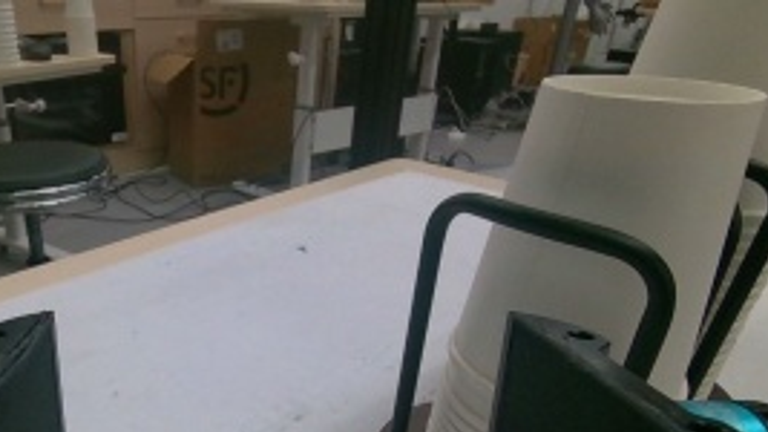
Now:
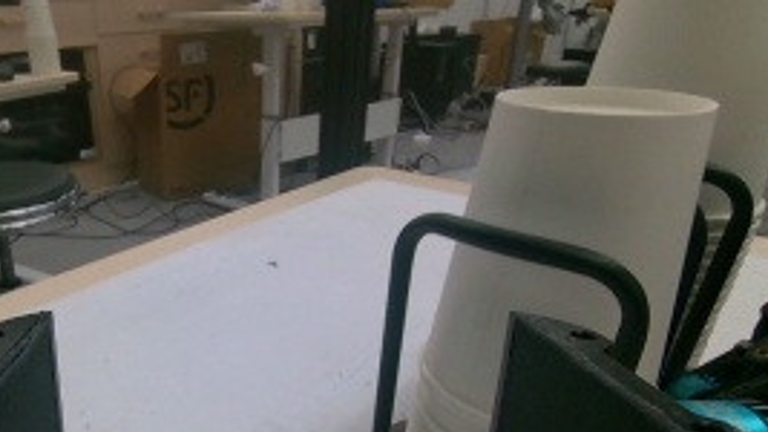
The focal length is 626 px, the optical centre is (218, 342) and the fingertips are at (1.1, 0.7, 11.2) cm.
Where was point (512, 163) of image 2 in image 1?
[553, 148]
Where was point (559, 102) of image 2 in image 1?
[603, 90]
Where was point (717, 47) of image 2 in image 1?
[766, 42]
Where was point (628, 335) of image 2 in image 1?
[654, 318]
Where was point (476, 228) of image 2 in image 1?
[510, 208]
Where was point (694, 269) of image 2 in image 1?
[726, 263]
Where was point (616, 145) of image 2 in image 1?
[660, 133]
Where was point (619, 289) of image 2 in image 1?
[648, 272]
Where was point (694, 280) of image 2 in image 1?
[725, 275]
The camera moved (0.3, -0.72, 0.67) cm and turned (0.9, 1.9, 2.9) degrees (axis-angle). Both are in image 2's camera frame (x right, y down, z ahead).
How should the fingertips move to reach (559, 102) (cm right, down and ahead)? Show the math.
Match in image 1: (603, 90)
Lens distortion: small, but the shift is too small to rely on once the turn is undone
Estimated depth ≈ 18.5 cm
Right of the camera ≈ 10.2 cm
Down from the camera ≈ -7.2 cm
From the fingertips = (right, down, depth) − fingertips = (10.2, -7.2, 18.5) − (1.1, 0.7, 11.2) = (9.1, -7.9, 7.3) cm
If I closed now, would that point be between the fingertips? no
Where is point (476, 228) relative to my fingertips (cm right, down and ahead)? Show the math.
Match in image 1: (510, 208)
Lens distortion: small
Without the rotation = (510, 208) rotated by (-0.9, -1.9, -2.9) degrees = (477, 206)
Shift in y = 206 − 228 = -22 px
Pixels from centre = 206 − 342 = -136 px
Depth = (focal length × move down − pixels from centre × move ahead) / shift = (626 × (-0.72) − (-136) × 0.67) / (-22) = (-450.72 − (-91.12)) / (-22) = -359.6 / (-22) = 16.3 cm
Right of the camera = (x − centre x) × depth / focal length = (476 − 218) × 16.3 / 626 = 6.7 cm
Down from the camera = (y − centre y) × depth / focal length = (228 − 342) × 16.3 / 626 = -3.0 cm
From the fingertips = (right, down, depth) − fingertips = (6.7, -3.0, 16.3) − (1.1, 0.7, 11.2) = (5.6, -3.7, 5.1) cm
If I closed now, would that point be between the fingertips? no
